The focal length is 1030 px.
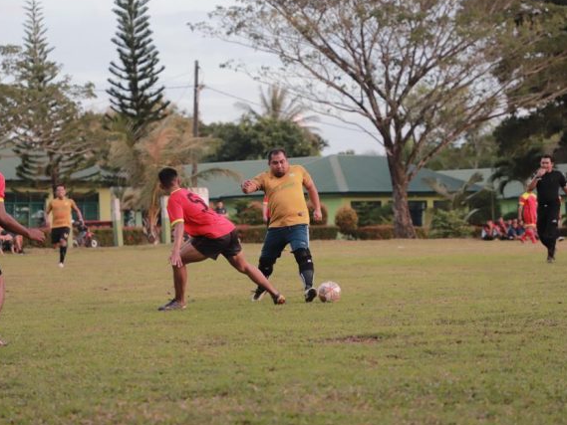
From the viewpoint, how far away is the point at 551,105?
1777 inches

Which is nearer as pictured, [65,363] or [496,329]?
[65,363]

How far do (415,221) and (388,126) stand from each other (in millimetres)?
18875

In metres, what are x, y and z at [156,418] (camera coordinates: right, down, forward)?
(-0.68, 1.10, 5.49)

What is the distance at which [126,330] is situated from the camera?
9.54 m

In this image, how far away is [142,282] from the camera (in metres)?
17.7

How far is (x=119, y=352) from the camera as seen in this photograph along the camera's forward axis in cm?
794

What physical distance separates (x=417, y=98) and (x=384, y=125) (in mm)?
9871

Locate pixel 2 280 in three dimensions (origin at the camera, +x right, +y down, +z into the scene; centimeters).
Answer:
(-245, 59, 897)

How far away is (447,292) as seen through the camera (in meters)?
13.1

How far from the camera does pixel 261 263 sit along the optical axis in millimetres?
12763

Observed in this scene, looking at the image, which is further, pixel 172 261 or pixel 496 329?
pixel 172 261

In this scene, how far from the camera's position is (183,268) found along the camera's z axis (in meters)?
11.7

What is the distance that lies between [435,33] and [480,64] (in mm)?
2525

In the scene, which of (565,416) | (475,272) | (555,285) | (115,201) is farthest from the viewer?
(115,201)

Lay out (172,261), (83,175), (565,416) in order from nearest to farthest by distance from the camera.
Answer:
(565,416) → (172,261) → (83,175)

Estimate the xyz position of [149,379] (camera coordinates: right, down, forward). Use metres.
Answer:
(-0.86, 1.08, 6.64)

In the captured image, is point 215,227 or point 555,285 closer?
point 215,227

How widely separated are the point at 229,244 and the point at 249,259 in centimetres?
1588

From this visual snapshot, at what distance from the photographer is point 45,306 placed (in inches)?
513

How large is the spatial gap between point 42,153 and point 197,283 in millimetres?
41312

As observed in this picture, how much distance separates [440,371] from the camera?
21.9 ft

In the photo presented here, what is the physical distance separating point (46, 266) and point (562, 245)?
1565cm
